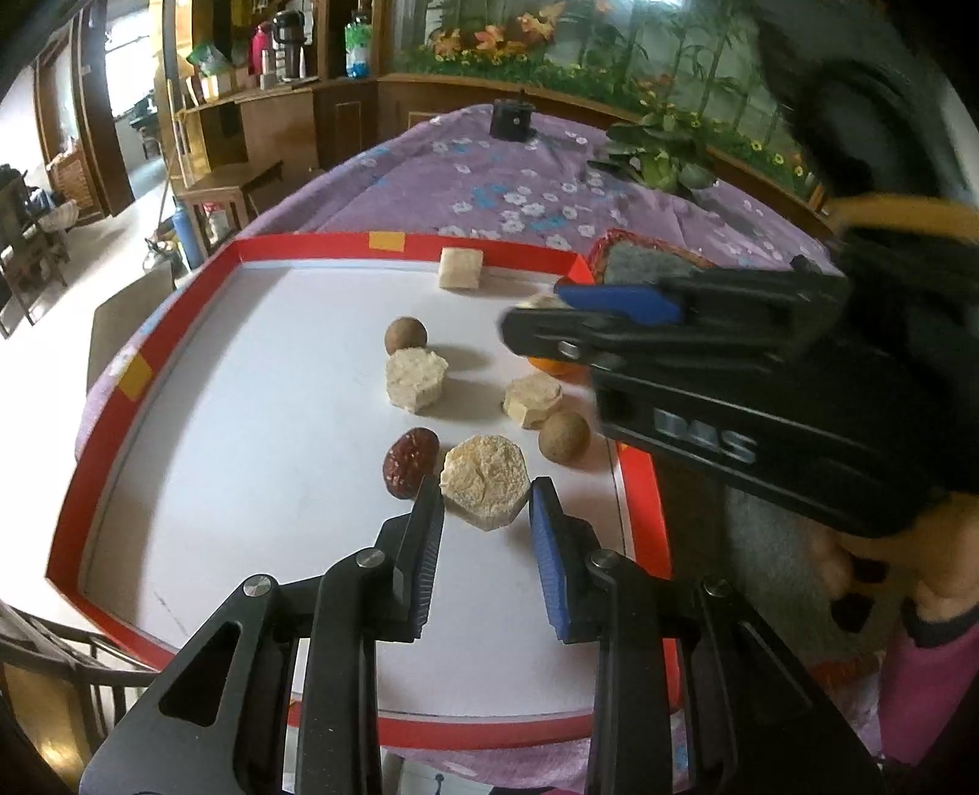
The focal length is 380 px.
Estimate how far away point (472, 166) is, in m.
0.39
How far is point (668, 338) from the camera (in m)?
0.08
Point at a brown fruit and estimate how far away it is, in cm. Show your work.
Location: (409, 459)
Edge pixels: (388, 490), (433, 431)
Size in the image = sqrt((433 - 388)^2 + (490 - 431)^2) = 74 px
Real size ≈ 2.9 cm
Distance from the camera = focal length * real size / size in the image = 380 * 2.9 / 74 = 14.9 cm
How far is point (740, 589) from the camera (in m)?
0.14
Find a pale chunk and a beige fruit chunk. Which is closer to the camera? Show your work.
Pale chunk: pixel (413, 371), depth ≈ 16.1 cm
Beige fruit chunk: pixel (484, 473), depth ≈ 11.4 cm
Depths: 11.4 < 16.1
Answer: beige fruit chunk
